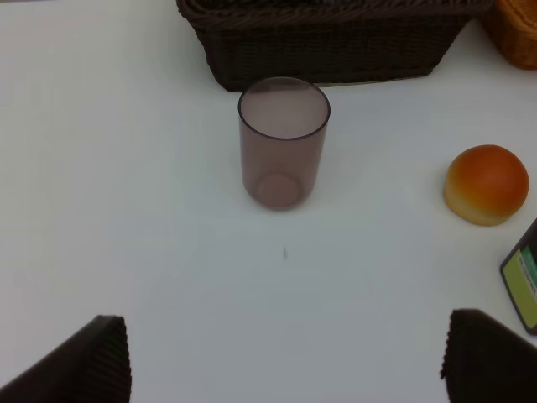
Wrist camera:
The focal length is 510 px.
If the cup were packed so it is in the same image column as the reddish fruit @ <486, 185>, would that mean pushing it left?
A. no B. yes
A.
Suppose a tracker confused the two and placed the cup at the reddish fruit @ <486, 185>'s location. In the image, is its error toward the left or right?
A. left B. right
B.
